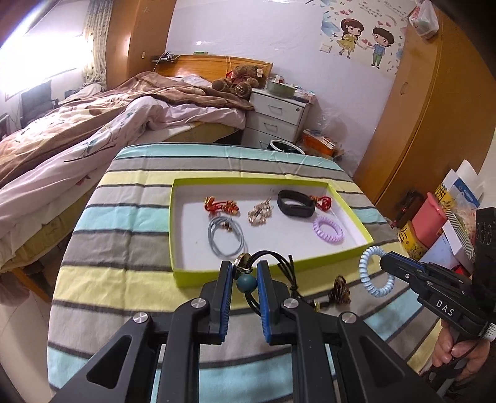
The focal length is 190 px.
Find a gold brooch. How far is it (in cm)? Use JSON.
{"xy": [259, 213], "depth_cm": 27.9}
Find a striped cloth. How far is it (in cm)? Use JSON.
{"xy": [124, 223], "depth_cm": 21.3}
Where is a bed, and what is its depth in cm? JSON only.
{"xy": [93, 130], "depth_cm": 53.7}
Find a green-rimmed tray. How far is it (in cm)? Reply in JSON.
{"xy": [270, 181], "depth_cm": 30.8}
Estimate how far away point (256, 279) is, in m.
0.117
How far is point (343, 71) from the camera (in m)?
1.092
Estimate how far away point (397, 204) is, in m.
0.823
